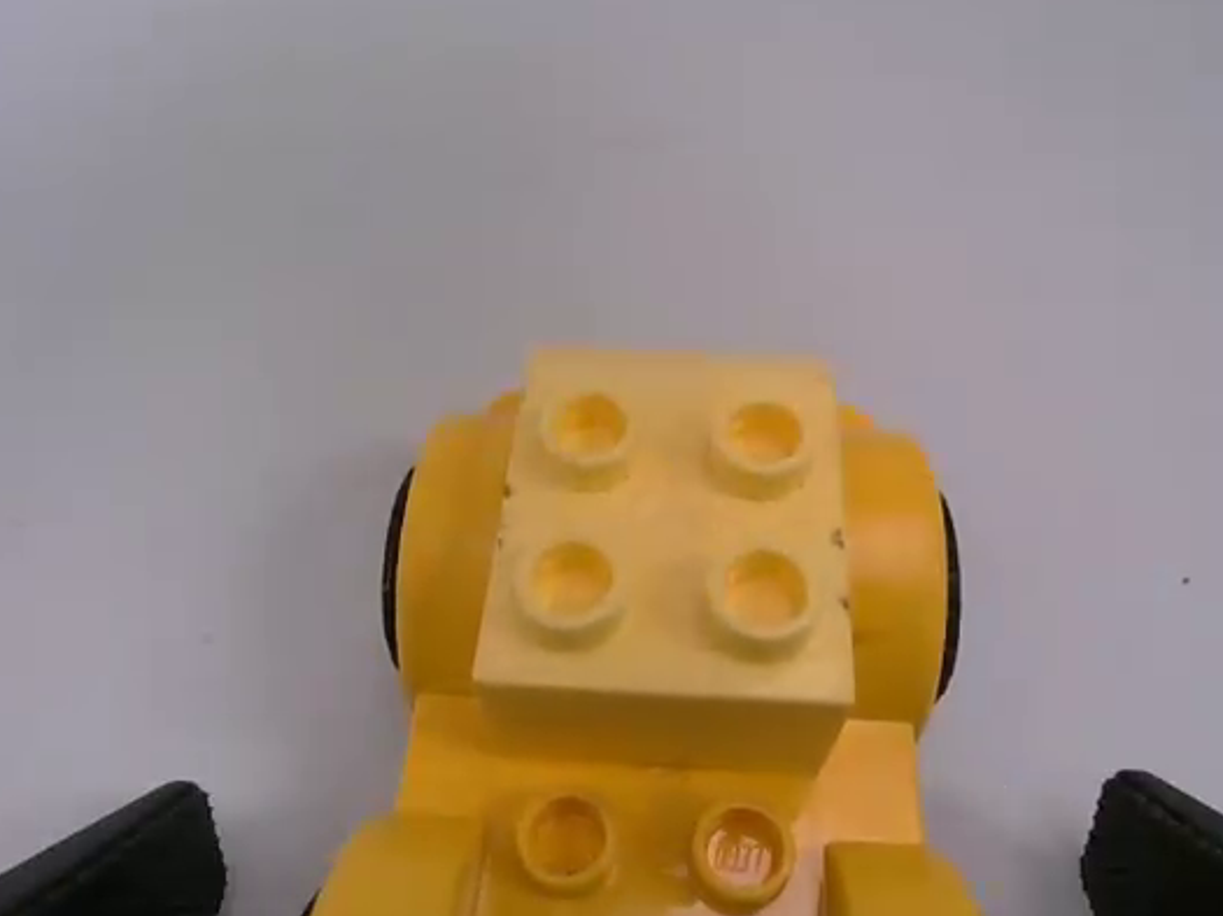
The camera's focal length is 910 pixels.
**How wide is the yellow block at (665, 616), for grasping purposes? Answer in a sentence.**
Side to side, the width of the yellow block at (665, 616) is about 32mm.

**How far away from the viewer does the yellow block at (665, 616) sit? Answer in a sentence.**
The depth at the yellow block at (665, 616) is 80mm.

